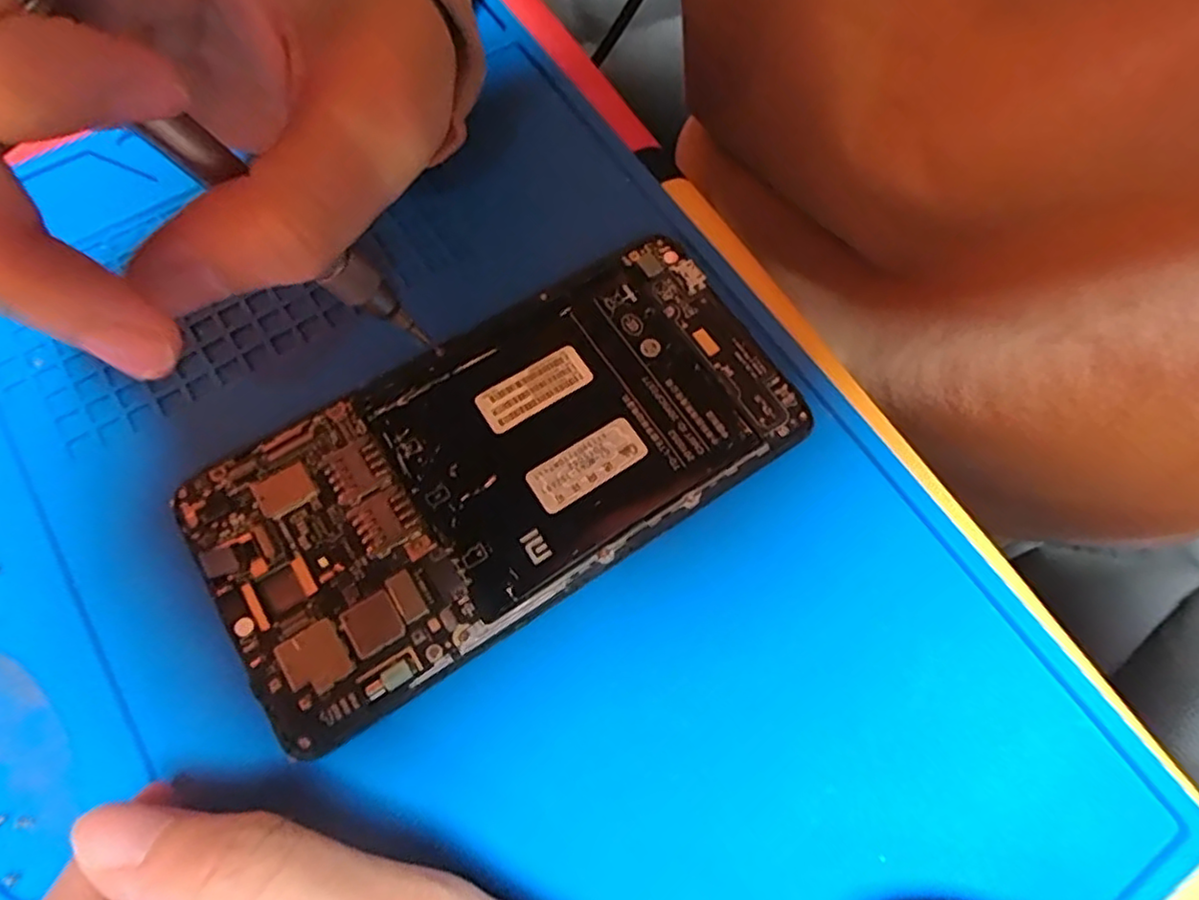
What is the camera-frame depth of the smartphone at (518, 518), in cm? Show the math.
Edges: (230, 640), (742, 324)
Real size across the view: about 15.2 cm
Size in pixels = sqrt((742 - 230)^2 + (640 - 324)^2) = 602 px
Focal length: about 660 px
Distance = focal length * real size / size in pixels = 660 * 15.2 / 602 = 16.7 cm
